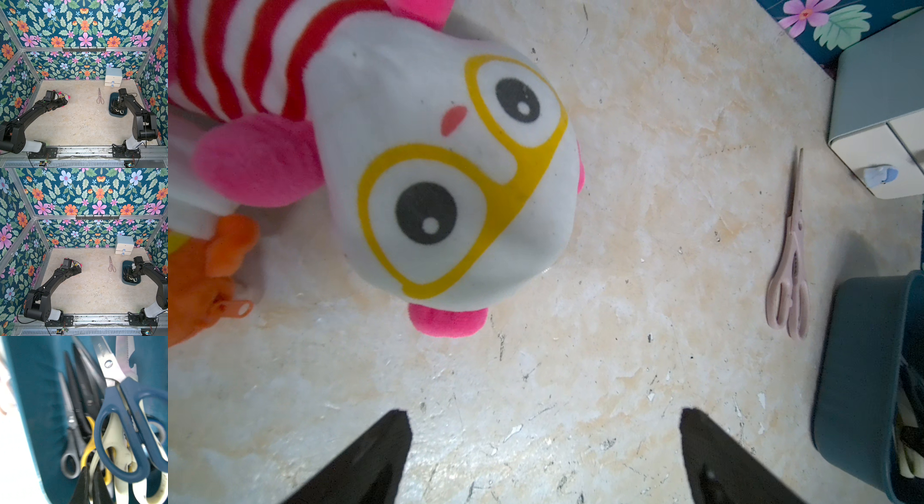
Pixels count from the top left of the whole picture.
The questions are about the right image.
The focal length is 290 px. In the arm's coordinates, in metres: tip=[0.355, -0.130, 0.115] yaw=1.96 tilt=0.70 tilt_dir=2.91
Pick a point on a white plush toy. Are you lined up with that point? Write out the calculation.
White plush toy: at (441, 179)
Going straight down, the gripper lands at: (480, 357)
Offset right in the image: about -0.034 m
Offset up in the image: about 0.078 m
Image right, in the arm's axes = (cos(yaw), sin(yaw)) = (cos(1.96), sin(1.96)) = (-0.379, 0.925)
Image up, in the arm's axes = (-sin(yaw), cos(yaw)) = (-0.925, -0.379)
Move = offset right * image right + offset up * image up = -0.034 * (-0.379, 0.925) + 0.078 * (-0.925, -0.379) = (-0.059, -0.061) m
New position = tip + move = (0.355, -0.130) + (-0.059, -0.061) = (0.296, -0.191) m
Length of the move = sqrt((-0.059)^2 + (-0.061)^2) = 0.085 m
Lined up (within 0.02 m)? 0.085 >= 0.02, so no
